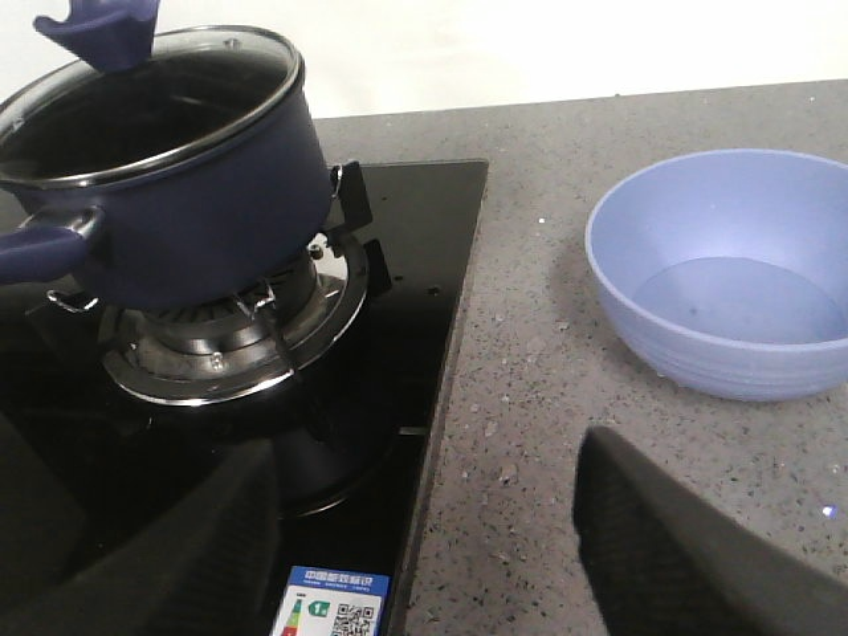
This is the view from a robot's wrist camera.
what sideways direction should the light-blue bowl at [717, 248] move in to be centred in the image horizontally? left
To get to the light-blue bowl at [717, 248] in this view, which way must the pot at [168, 178] slide, left or right? right
